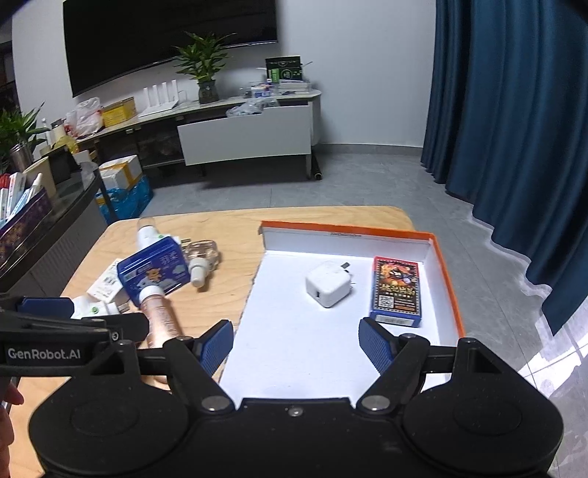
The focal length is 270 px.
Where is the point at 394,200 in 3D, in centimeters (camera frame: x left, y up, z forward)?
(-47.6, 27.6, 124.3)

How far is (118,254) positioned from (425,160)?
5.487 ft

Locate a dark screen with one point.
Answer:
(162, 37)

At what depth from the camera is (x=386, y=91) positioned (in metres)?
1.362

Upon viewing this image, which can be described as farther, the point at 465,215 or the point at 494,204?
the point at 465,215

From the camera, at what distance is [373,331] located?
11.5cm

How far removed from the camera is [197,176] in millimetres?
1503

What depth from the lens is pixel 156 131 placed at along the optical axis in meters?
1.214

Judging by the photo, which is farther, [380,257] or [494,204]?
[494,204]

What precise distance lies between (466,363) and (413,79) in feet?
5.779

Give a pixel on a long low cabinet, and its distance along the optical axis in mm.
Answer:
(242, 135), 1136 mm

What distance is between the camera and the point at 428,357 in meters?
0.080

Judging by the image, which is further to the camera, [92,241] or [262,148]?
[262,148]

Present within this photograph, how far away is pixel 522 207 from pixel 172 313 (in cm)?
116.6

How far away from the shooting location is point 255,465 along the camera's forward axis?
39mm

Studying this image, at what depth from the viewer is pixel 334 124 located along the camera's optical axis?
1548 millimetres

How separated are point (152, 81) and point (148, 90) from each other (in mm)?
65

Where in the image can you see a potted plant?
(204, 70)

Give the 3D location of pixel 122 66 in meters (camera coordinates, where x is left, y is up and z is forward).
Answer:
(1.035, 1.148, 1.088)

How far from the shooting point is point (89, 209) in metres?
0.602
